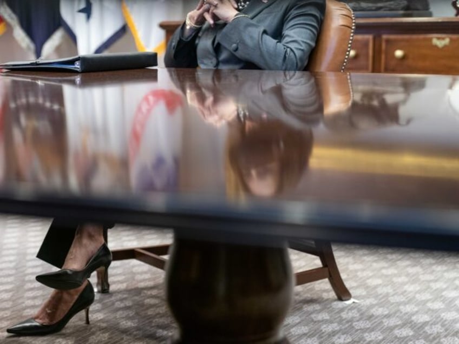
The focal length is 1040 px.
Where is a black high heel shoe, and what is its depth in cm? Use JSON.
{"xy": [60, 324], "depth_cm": 264.1}
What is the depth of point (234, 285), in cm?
159.0
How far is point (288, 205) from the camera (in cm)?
125.6
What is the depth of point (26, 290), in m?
2.981
